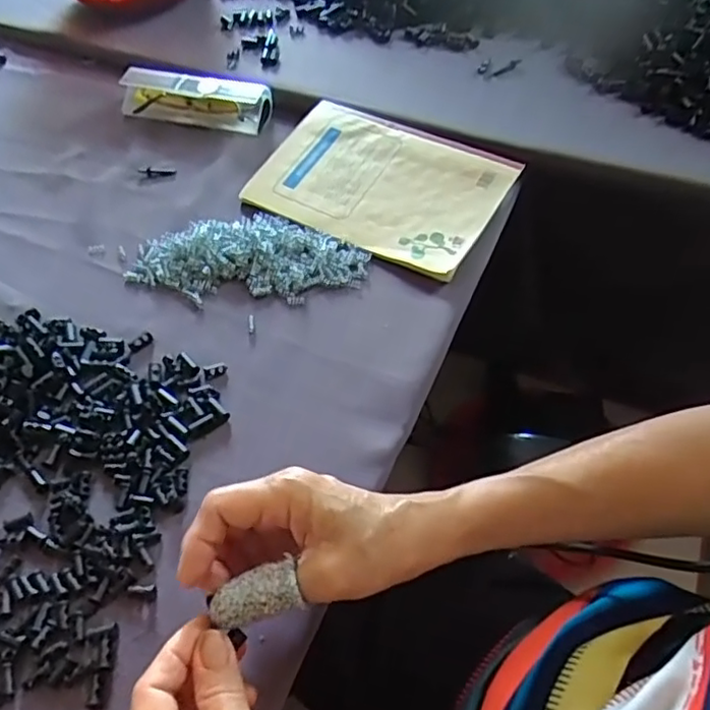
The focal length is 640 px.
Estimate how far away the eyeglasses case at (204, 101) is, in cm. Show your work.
Endpoints: (119, 84), (271, 109)
Actual size ~ 15.8 cm
Size in pixels = sqrt((271 - 119)**2 + (109 - 84)**2) = 154 px
Depth = focal length * actual size / size in pixels = 640 * 15.8 / 154 = 65.7 cm
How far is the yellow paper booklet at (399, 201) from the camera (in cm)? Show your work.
Endpoints: (279, 145), (486, 225)
Actual size ~ 19.4 cm
Size in pixels = sqrt((486 - 279)**2 + (225 - 145)**2) = 222 px
Depth = focal length * actual size / size in pixels = 640 * 19.4 / 222 = 55.9 cm
